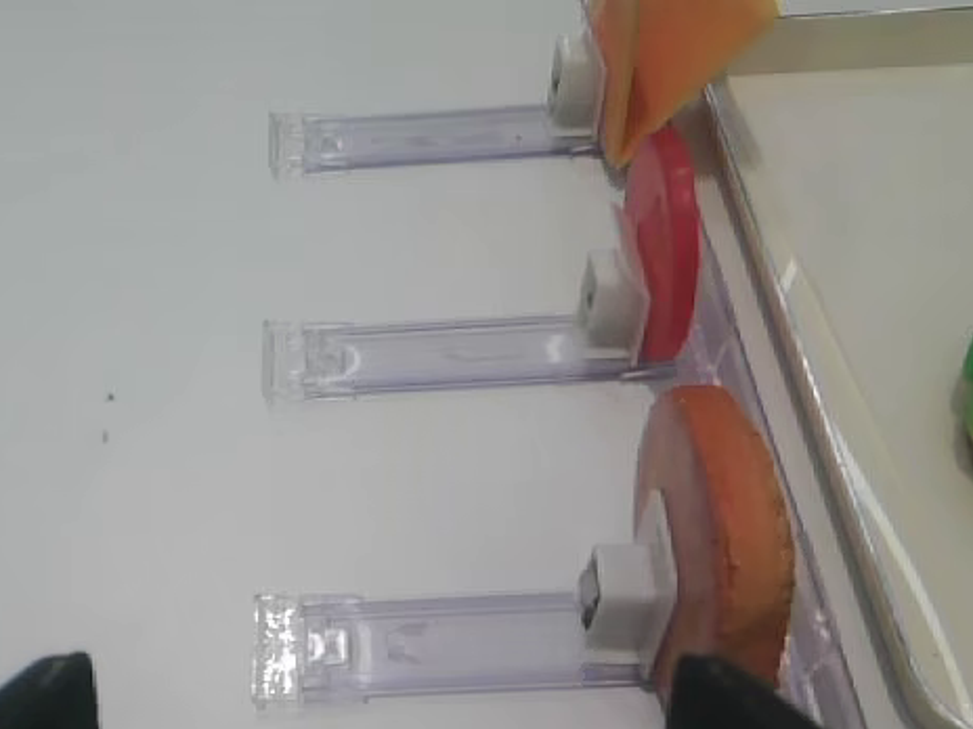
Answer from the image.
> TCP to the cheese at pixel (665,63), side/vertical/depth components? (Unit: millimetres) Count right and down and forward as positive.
127, -65, 368
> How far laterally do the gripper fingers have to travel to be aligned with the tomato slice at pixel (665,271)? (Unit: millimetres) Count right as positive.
103
